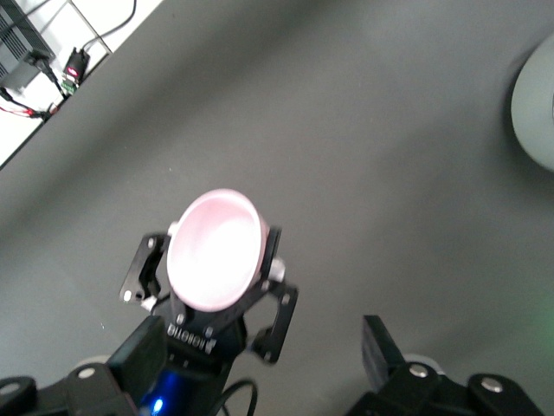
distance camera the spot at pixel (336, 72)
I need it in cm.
59.4 cm.
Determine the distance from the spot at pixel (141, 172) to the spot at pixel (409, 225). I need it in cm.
54.9 cm.
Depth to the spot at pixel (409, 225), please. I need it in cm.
63.6 cm.
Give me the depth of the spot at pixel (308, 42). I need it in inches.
23.2 in.
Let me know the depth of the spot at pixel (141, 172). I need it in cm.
69.8 cm.
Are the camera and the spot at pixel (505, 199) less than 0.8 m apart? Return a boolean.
True
